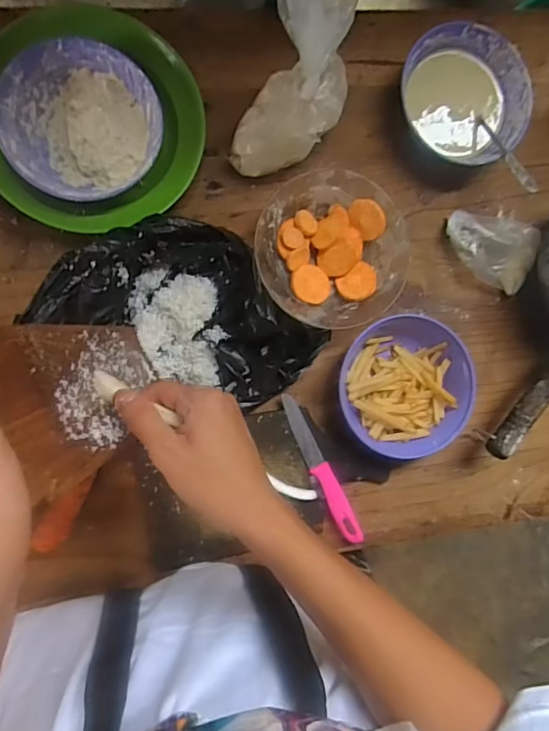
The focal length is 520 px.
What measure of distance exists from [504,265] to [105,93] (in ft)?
1.593

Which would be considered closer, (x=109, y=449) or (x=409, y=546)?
(x=109, y=449)

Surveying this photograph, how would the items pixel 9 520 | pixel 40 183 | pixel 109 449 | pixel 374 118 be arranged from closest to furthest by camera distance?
pixel 9 520 < pixel 109 449 < pixel 40 183 < pixel 374 118

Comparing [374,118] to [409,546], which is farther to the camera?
[409,546]

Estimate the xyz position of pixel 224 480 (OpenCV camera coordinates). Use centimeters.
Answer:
(-3.2, 7.4, 33.2)

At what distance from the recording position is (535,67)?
662mm

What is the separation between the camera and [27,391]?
0.275m

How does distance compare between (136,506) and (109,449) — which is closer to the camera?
(109,449)

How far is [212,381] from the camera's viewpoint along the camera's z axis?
0.548 metres

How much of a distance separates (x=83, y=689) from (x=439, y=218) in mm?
584

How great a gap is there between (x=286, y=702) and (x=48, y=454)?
22.5 cm

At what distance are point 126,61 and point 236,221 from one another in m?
0.184

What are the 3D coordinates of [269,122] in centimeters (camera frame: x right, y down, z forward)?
(-0.5, -23.7, 50.7)

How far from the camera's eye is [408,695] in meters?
0.316

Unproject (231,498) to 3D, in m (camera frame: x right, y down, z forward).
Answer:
(-0.028, 0.085, 0.332)

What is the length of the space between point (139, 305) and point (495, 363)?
430mm

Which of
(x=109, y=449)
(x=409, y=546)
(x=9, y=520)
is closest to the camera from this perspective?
(x=9, y=520)

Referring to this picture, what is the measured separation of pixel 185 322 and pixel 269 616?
11.74 inches

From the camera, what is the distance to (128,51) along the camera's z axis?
1.652ft

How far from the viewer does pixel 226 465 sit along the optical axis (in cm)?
33.3

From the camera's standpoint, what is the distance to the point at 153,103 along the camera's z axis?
51.8cm

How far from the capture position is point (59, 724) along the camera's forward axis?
35.4cm

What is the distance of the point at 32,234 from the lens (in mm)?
528
